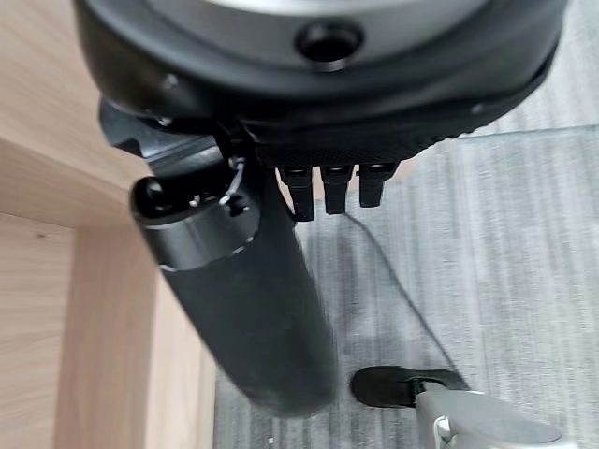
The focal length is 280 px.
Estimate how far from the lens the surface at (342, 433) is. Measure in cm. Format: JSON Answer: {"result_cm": 54.3}
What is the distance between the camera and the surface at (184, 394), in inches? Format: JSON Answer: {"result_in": 20.5}
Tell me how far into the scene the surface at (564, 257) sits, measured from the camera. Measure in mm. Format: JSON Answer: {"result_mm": 528}
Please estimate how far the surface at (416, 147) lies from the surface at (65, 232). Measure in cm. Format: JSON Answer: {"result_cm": 62.0}
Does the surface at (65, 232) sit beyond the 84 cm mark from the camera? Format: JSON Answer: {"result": false}
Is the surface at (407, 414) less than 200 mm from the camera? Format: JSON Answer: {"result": false}
